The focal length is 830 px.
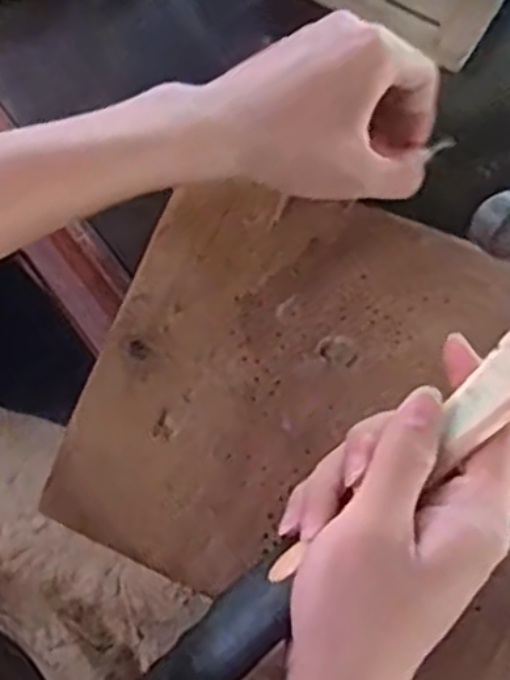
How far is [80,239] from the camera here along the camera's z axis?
453 millimetres

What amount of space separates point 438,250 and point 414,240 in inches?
0.53

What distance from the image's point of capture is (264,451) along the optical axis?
0.412 meters

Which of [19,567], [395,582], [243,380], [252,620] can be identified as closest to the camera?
[395,582]

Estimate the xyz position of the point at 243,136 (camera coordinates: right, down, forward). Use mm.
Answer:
(-6, -95, 386)

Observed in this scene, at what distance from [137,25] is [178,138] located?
0.679 feet

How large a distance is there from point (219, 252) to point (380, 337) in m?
0.095

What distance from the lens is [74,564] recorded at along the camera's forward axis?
1.043m

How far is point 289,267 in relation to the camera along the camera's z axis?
44.6 cm

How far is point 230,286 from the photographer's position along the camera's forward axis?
437mm

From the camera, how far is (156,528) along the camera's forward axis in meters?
0.396

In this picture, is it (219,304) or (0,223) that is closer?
(0,223)

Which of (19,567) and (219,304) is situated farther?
(19,567)

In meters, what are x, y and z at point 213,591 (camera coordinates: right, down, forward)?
(-0.020, 0.116, 0.389)

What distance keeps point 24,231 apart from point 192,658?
208 mm

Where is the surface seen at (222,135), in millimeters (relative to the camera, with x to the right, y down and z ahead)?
(-15, -95, 384)

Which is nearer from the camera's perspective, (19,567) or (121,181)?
(121,181)

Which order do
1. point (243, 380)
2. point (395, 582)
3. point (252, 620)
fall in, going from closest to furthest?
point (395, 582) → point (252, 620) → point (243, 380)

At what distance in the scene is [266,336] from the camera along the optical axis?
0.430 meters

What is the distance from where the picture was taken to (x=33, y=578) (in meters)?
1.037

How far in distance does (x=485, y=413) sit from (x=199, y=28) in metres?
0.337

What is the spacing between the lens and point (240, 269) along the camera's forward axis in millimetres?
441

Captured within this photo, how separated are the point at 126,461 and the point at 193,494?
0.118 ft
